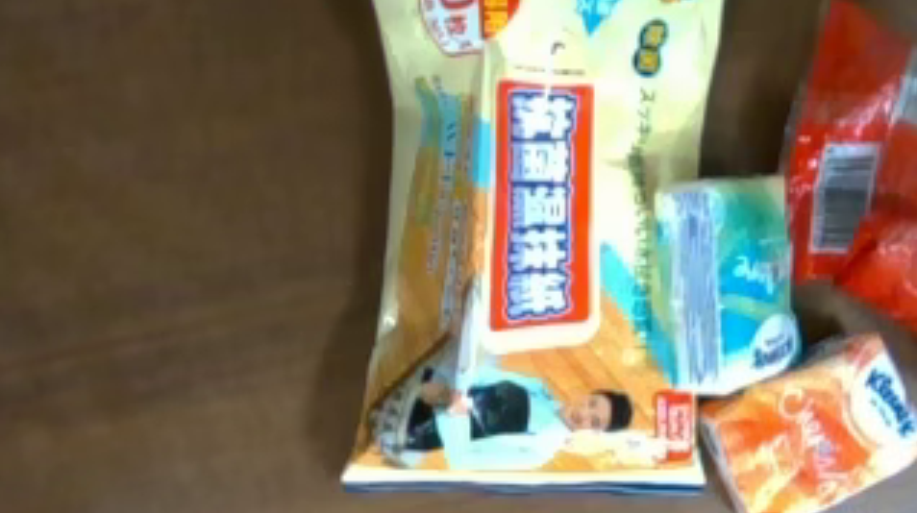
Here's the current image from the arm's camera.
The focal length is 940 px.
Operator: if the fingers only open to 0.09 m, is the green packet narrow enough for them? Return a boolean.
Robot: True
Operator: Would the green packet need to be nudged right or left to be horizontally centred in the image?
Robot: left
